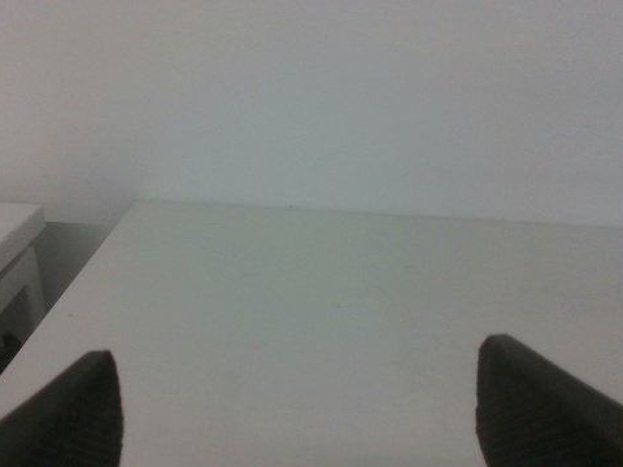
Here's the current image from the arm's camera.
the surface at [488, 59] to the surface at [312, 397] depth separation - 196mm
the surface at [139, 446] distance to camera - 338mm
more distant: the surface at [487, 409] or the surface at [391, 395] - The surface at [391, 395]
the surface at [249, 315] ↔ the surface at [139, 446] distance - 148mm
depth reading for the surface at [249, 315] - 464mm
